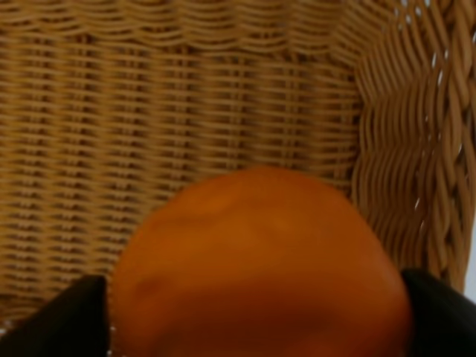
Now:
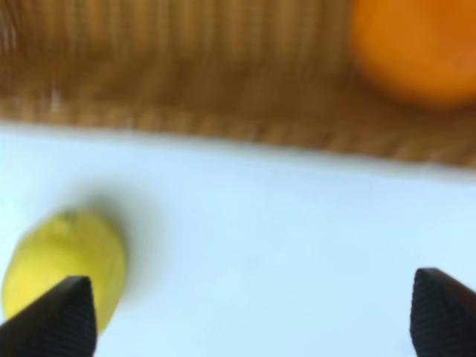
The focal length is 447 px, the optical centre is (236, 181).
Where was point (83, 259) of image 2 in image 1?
out of view
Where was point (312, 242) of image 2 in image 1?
out of view
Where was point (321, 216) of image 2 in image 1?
out of view
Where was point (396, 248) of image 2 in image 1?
out of view
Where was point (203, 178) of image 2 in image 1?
out of view
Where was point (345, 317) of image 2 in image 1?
out of view
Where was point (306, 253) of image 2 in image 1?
out of view
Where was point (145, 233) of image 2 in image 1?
out of view
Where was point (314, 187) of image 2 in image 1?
out of view
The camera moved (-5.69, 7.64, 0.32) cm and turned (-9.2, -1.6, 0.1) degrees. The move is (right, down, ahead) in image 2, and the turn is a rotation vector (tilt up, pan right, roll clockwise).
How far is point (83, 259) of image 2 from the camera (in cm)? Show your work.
In image 1: out of view, so can't triangulate
Depth by eye ≈ 25.3 cm
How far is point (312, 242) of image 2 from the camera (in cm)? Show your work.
In image 1: out of view, so can't triangulate
Depth by eye ≈ 27.9 cm
